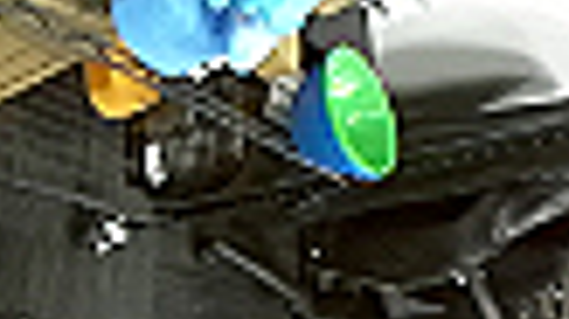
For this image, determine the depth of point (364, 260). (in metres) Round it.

1.14 m.

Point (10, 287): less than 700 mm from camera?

No.

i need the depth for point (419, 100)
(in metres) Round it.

1.42 m.

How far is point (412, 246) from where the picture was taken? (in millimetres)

1086 mm.

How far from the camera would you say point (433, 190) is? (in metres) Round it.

1.03 m.

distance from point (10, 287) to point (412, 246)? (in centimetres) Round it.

69 cm.

